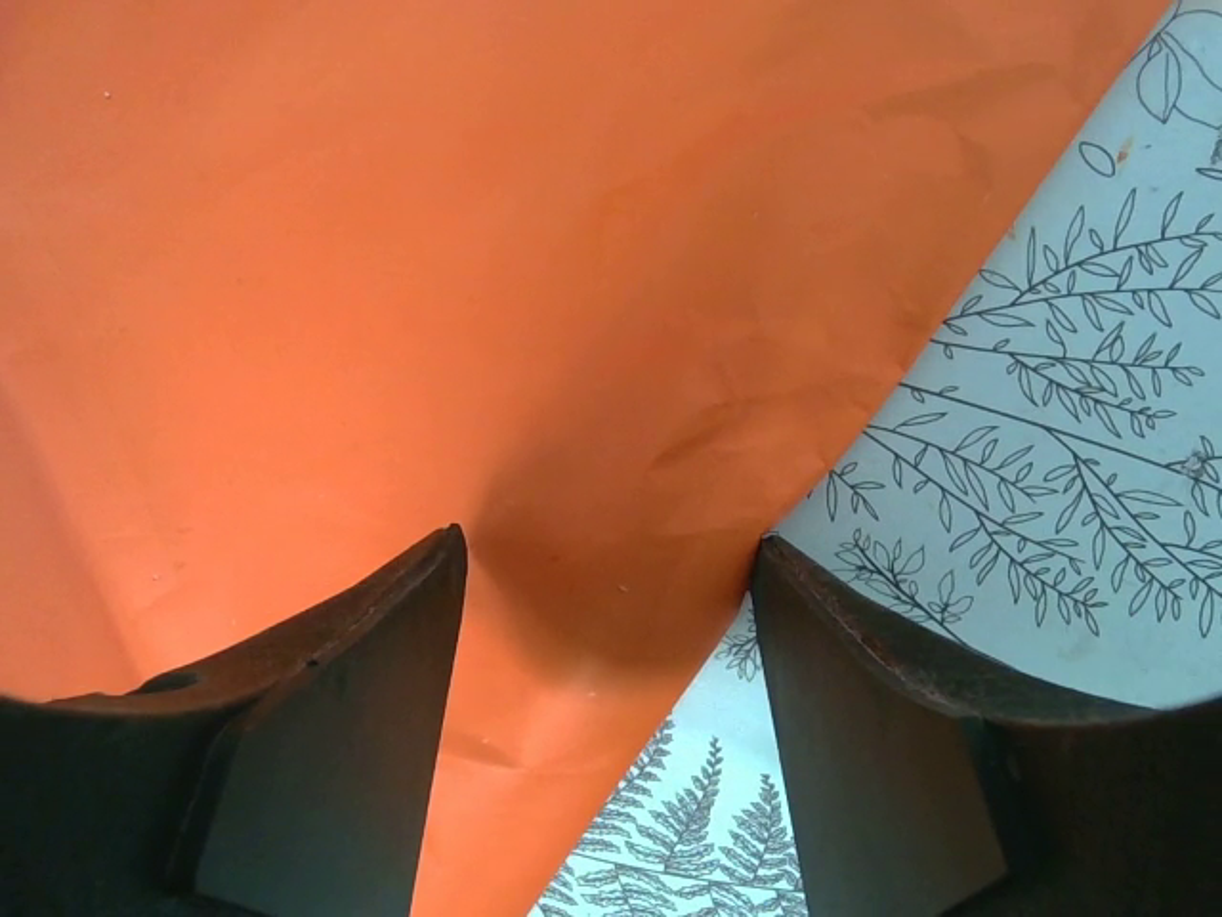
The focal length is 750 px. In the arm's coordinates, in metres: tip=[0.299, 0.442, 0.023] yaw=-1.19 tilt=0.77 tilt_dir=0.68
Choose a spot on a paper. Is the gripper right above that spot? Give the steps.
Paper: pixel (1028, 497)
Spot straight below the gripper: (610, 547)
Error right in the image ≈ 0.077 m
Error up in the image ≈ 0.013 m
Image right, in the arm's axes = (cos(yaw), sin(yaw)) = (cos(-1.19), sin(-1.19)) = (0.372, -0.928)
Image up, in the arm's axes = (-sin(yaw), cos(yaw)) = (0.928, 0.372)
Move = error right × image right + error up × image up = 0.077 × (0.372, -0.928) + 0.013 × (0.928, 0.372) = (0.041, -0.067) m
Goal = tip + move = (0.299, 0.442) + (0.041, -0.067) = (0.340, 0.375) m
Length of the move = √(0.041² + (-0.067)²) = 0.079 m
Lined up (within 0.02 m)? 0.079 ≥ 0.02, so no
